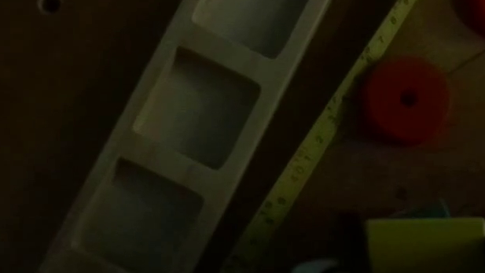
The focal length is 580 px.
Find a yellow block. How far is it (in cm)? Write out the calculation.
Position in the image: (428, 248)
Edges: (368, 249), (483, 249)
Span in the image = 483 − 368 = 115 px
Actual span ≈ 3.1 cm
Distance = focal length × actual span / span in the image = 580 × 3.1 / 115 = 15.6 cm
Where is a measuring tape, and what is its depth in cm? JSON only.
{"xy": [251, 245], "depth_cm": 23.5}
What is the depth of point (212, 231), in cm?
22.9
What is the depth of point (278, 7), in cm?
24.7
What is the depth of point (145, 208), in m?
0.235
